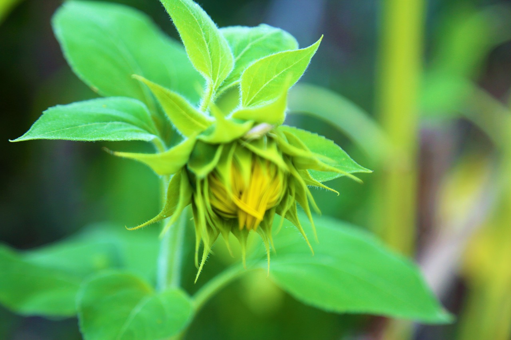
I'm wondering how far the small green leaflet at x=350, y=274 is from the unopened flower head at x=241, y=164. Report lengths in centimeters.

Straight line: 12.0 centimeters.

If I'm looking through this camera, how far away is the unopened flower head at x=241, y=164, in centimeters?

Maybe 25.8 centimeters.

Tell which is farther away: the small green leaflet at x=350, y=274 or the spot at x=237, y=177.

I'd go with the small green leaflet at x=350, y=274.

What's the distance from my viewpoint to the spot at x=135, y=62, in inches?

It's roughly 13.7 inches from the lens.

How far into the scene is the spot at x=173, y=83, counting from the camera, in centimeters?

Around 35.2 centimeters.

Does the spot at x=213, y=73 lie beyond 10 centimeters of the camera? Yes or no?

Yes.

